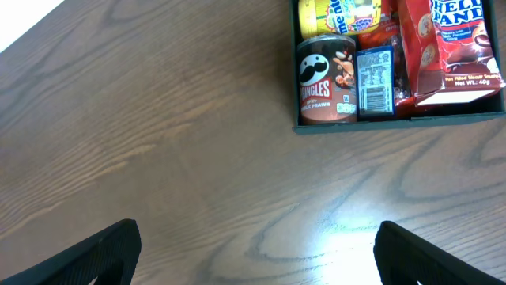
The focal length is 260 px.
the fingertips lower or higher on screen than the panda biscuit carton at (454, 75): lower
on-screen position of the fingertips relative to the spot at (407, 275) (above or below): above
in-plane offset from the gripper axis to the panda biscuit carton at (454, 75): 17.7 cm right; 2.6 cm up
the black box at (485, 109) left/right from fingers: 22.6 cm right
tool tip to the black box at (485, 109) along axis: 16.7 cm
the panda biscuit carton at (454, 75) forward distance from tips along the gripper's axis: 15.8 cm
